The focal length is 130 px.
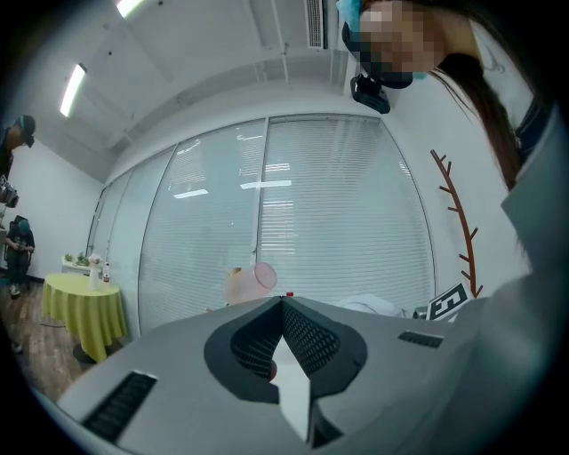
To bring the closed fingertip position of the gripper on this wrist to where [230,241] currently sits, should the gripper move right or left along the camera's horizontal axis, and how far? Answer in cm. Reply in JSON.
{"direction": "left", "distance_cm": 31.4}

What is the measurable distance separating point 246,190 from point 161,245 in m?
0.77

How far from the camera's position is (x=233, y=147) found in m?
0.95

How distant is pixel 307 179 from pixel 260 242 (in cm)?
46.6

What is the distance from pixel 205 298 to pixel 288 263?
524mm

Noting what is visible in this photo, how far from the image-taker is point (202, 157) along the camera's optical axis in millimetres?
969

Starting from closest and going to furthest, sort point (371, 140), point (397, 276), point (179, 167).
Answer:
point (397, 276)
point (371, 140)
point (179, 167)

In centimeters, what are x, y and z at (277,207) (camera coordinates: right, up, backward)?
(-3.8, 11.6, -76.2)

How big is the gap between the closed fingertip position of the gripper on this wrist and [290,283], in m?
0.58

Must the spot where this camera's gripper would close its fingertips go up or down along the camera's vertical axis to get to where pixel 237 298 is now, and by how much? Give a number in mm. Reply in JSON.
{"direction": "down", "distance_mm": 80}

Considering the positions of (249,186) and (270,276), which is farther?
(249,186)

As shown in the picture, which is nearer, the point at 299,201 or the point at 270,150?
the point at 299,201

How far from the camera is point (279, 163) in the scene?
850 millimetres

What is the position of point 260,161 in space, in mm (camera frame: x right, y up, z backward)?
(-166, 455, -856)

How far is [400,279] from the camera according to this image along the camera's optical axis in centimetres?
56.2

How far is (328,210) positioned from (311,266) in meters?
0.32

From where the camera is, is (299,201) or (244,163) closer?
(299,201)

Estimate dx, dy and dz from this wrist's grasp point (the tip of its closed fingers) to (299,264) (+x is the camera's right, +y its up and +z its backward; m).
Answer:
(0.067, -0.133, -0.554)

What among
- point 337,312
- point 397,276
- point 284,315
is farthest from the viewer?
point 397,276

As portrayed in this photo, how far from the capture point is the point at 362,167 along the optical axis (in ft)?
2.52

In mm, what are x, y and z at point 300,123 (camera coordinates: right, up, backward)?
(130, 862, -947)

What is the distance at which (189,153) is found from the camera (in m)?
1.02

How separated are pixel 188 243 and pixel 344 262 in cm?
94.4

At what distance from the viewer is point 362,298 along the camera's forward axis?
49.5 cm

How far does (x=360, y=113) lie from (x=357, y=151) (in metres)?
0.53

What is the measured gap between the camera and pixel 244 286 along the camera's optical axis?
0.737ft

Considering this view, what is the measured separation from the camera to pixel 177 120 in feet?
4.28
